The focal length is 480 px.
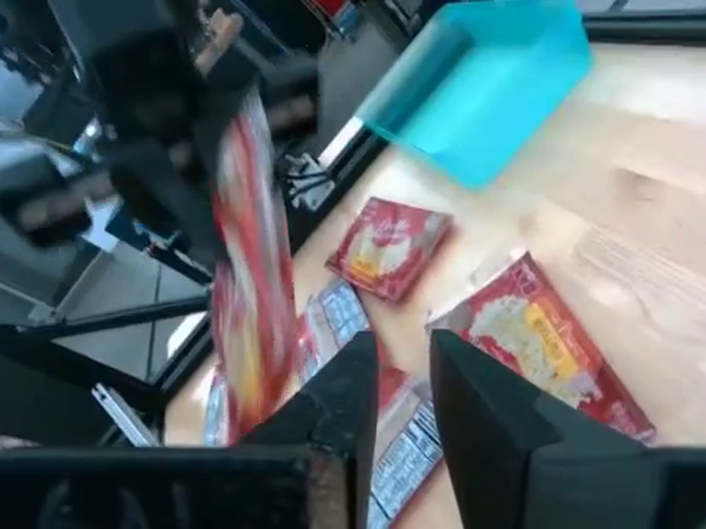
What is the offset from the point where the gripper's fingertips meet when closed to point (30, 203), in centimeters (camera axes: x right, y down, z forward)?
(-16.4, -4.8, 11.5)

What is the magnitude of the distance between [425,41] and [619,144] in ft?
1.108

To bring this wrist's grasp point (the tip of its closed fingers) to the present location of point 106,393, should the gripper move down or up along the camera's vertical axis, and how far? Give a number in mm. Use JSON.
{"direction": "down", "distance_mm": 167}

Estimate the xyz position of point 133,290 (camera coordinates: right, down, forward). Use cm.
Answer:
(-199.3, 23.4, 429.8)

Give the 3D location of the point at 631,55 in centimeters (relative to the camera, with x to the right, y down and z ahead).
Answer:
(24.5, -18.5, 41.5)

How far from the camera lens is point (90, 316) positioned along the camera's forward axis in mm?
648

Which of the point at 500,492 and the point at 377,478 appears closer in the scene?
the point at 500,492

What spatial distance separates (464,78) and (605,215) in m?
0.331

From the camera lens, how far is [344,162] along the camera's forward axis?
70.1 centimetres

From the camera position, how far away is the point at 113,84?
22.2 cm

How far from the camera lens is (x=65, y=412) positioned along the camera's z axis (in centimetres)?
73.6

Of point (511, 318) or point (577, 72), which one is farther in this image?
point (577, 72)

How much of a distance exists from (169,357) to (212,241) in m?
0.632

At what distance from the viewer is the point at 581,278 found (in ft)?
1.099

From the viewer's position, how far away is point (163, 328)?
133.42 inches

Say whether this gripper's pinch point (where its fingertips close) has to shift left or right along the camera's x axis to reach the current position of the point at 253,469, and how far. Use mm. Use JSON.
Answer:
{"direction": "left", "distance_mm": 18}

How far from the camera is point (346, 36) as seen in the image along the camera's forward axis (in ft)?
12.204

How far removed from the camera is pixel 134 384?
71.4 centimetres

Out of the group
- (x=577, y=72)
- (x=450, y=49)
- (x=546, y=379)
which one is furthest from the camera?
(x=450, y=49)

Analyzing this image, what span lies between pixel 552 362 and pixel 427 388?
0.348 feet

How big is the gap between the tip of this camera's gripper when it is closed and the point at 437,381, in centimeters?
1.5

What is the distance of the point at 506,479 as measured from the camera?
6.5 cm

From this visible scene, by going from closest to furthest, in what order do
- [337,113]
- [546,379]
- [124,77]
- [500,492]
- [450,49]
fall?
[500,492] < [124,77] < [546,379] < [450,49] < [337,113]

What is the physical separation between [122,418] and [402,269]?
0.479 meters

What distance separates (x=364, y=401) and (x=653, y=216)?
32.6cm

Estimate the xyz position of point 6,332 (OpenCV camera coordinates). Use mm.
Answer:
(-450, 89, 613)

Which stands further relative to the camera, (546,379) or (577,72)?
(577,72)
